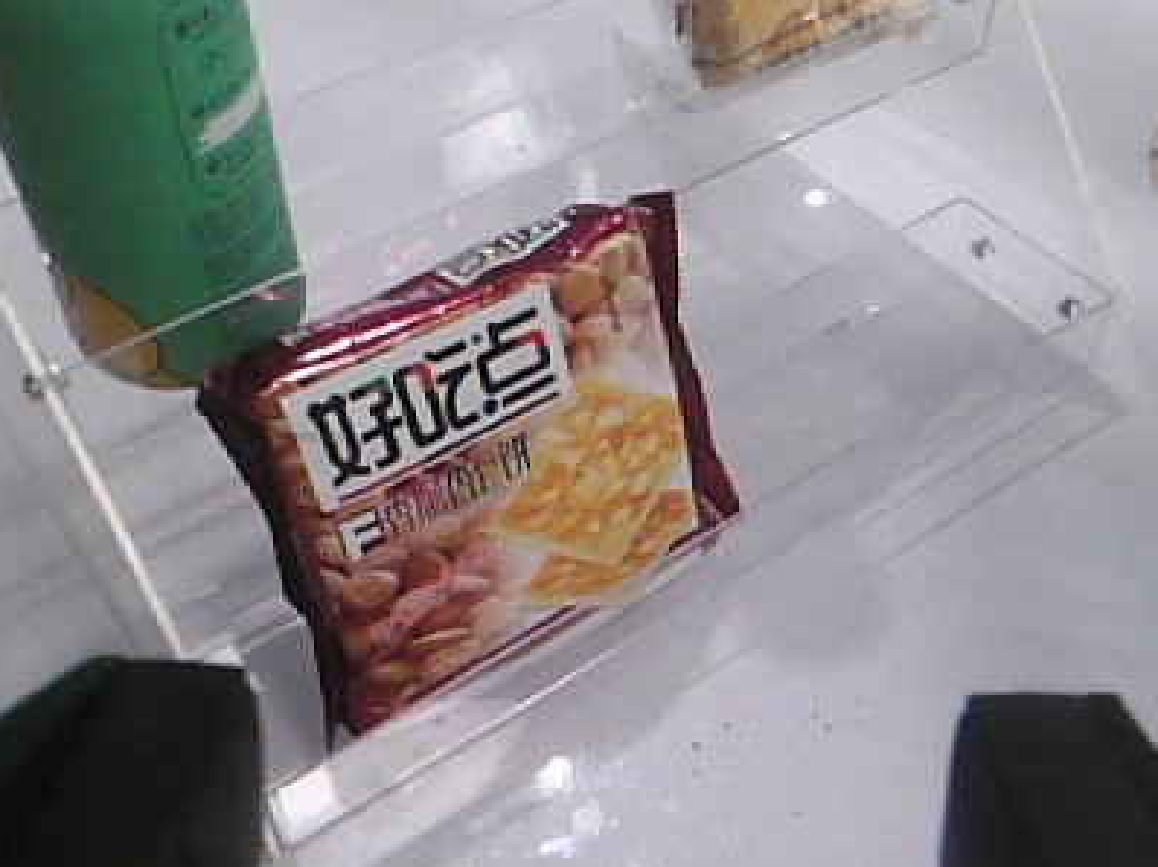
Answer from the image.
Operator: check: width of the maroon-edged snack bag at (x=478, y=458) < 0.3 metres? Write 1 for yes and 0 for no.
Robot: 1
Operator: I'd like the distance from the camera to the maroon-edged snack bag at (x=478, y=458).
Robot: approx. 15.5 inches
